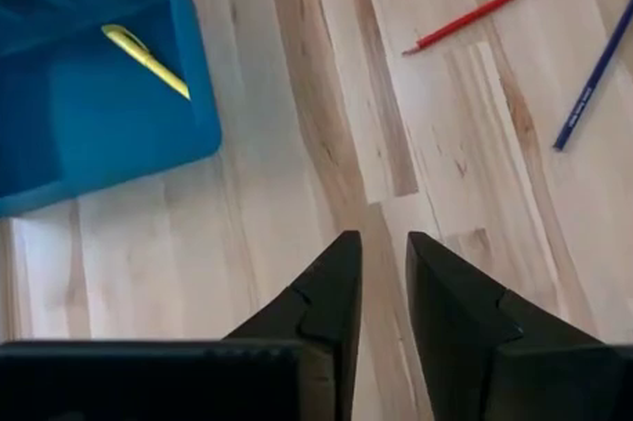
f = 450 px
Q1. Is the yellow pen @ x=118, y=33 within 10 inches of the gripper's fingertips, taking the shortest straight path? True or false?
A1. False.

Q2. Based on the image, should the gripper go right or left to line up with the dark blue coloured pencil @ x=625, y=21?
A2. Right.

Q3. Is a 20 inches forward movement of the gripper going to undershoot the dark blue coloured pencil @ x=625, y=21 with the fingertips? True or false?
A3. False.

